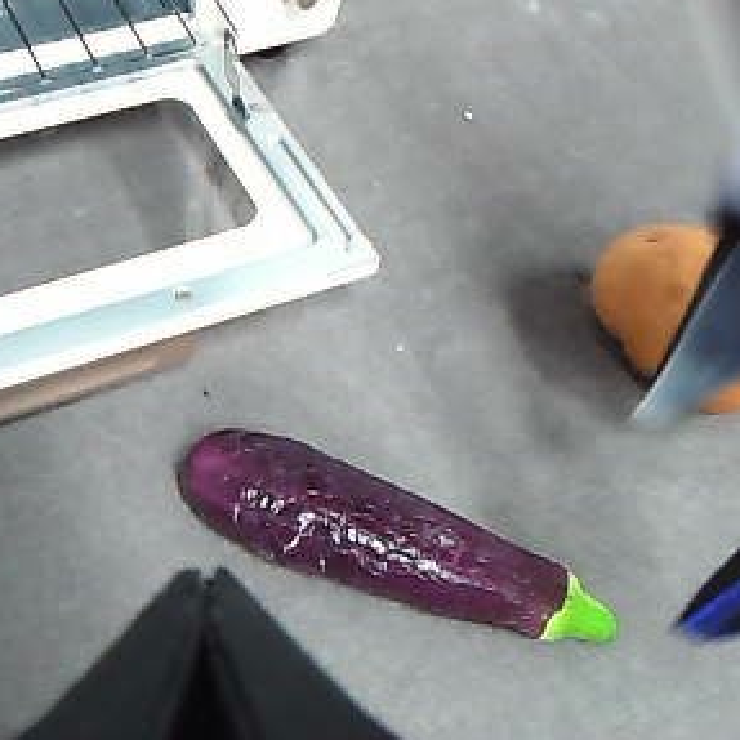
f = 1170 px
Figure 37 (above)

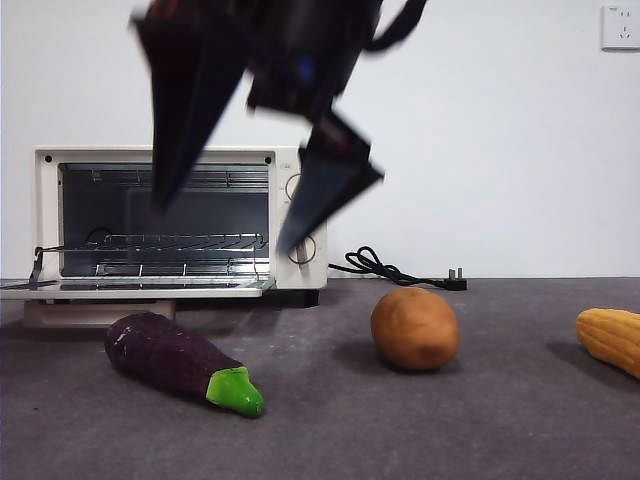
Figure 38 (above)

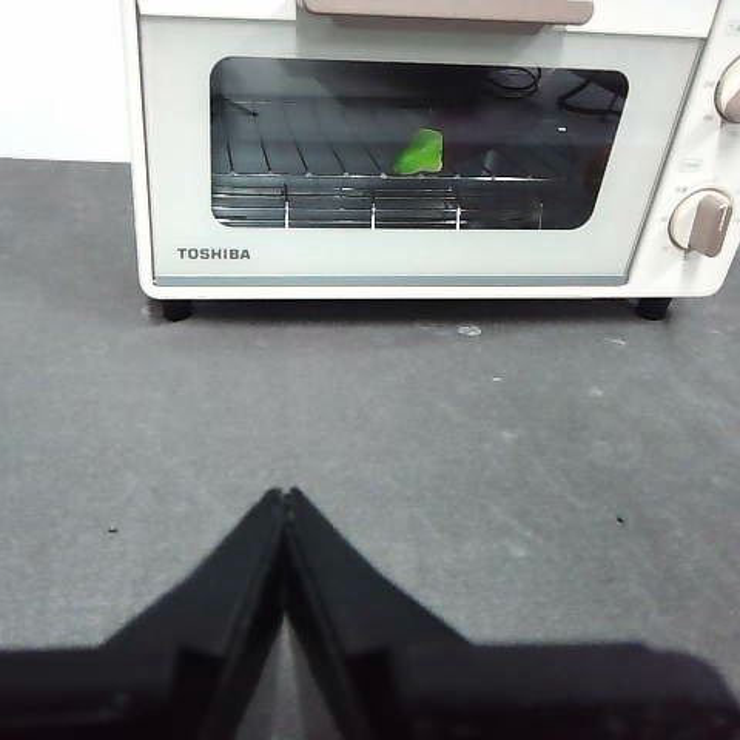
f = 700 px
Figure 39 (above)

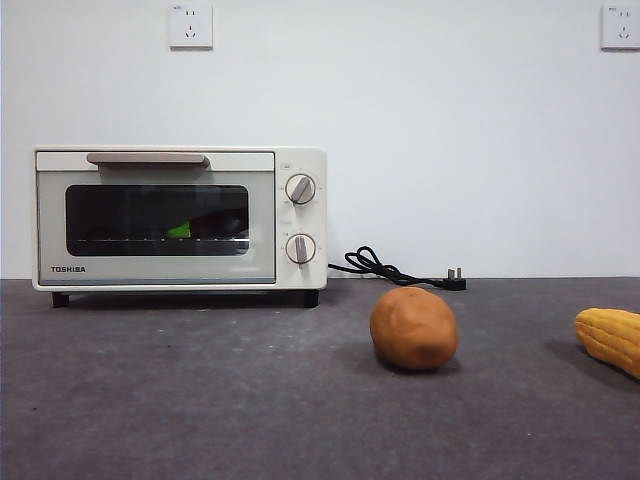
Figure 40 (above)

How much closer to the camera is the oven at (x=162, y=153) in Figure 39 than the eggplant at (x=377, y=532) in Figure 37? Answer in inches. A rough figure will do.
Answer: 3 inches.
